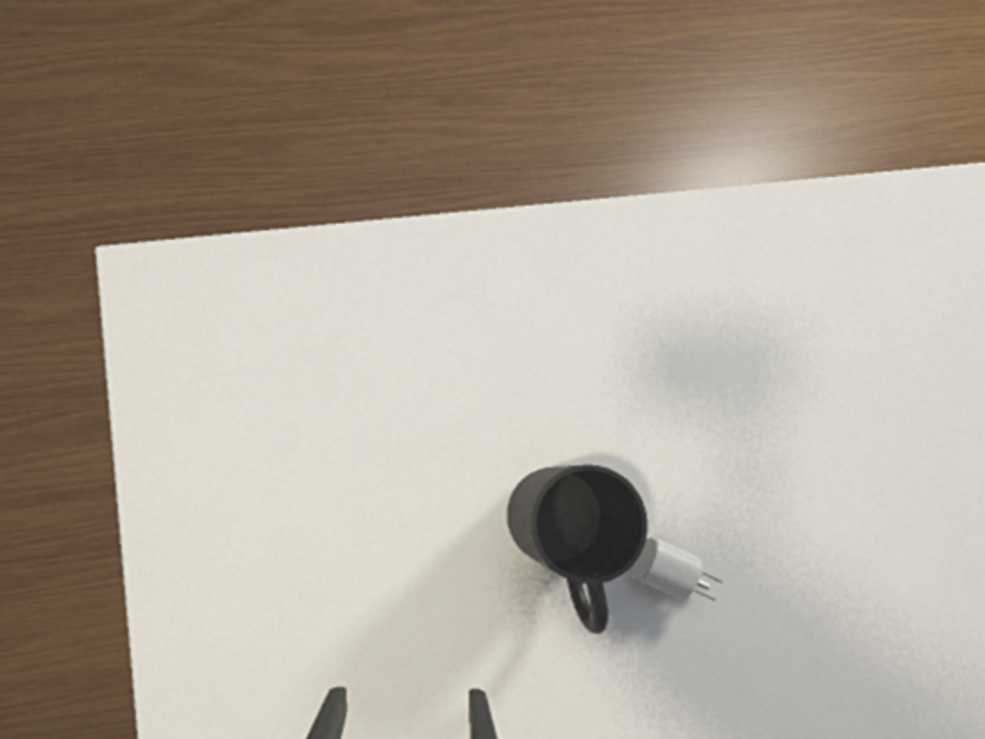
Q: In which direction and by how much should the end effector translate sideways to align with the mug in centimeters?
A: Right: 10.0 centimetres.
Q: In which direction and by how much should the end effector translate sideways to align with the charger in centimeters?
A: Right: 15.5 centimetres.
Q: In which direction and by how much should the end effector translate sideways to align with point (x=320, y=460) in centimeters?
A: Left: 7.9 centimetres.
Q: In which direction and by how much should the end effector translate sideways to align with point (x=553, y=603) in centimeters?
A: Right: 8.2 centimetres.
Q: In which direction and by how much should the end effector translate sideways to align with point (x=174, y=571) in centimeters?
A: Left: 17.4 centimetres.
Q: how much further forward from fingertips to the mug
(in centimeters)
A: Around 26.2 centimetres.
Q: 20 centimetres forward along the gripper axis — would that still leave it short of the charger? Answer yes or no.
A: Yes.
